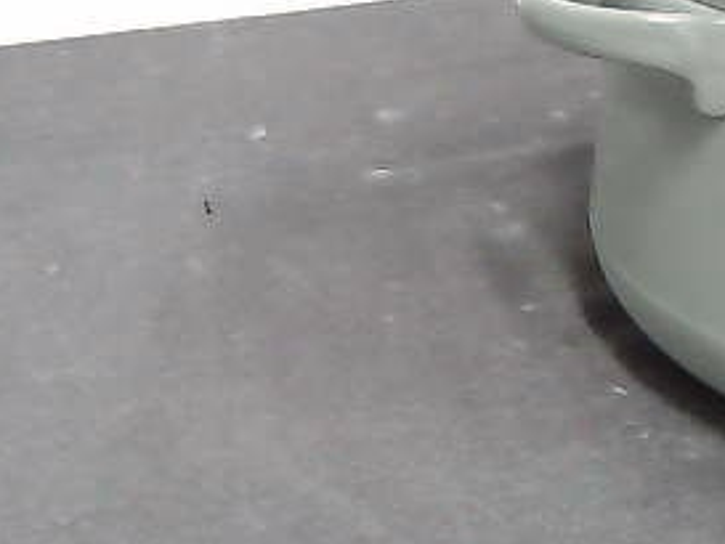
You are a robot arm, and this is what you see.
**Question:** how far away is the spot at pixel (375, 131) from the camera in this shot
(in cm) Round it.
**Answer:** 58

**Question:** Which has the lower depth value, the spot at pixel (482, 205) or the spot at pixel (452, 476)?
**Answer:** spot at pixel (452, 476)

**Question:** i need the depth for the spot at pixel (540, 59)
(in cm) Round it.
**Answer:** 65

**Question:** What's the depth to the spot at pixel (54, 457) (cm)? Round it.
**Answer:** 36

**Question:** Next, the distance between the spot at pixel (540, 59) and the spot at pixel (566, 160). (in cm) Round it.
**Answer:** 13

